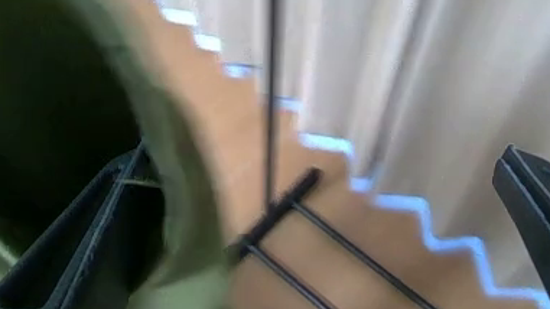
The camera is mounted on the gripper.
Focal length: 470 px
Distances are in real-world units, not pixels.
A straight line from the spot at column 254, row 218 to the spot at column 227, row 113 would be 33.9cm long.
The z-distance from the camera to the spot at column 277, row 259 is 111.4cm.
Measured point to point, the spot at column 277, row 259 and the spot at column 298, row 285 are 8.3cm apart.
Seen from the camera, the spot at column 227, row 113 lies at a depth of 134.9cm.
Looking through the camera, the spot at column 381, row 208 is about 117.0cm away.
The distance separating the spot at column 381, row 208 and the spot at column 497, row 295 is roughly 33.4cm.
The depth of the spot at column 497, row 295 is 104.0cm.
